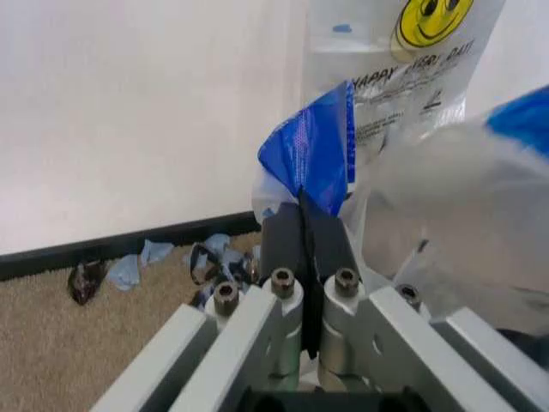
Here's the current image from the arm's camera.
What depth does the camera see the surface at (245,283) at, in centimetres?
About 52.5 cm.
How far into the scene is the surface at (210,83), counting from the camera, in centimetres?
Close to 36.4 cm.
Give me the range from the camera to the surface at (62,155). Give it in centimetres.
I'd say 36.9 cm.
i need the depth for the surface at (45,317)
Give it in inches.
Its depth is about 18.2 in.
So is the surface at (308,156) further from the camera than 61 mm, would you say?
yes
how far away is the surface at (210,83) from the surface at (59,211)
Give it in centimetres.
The distance is about 28.6 cm.
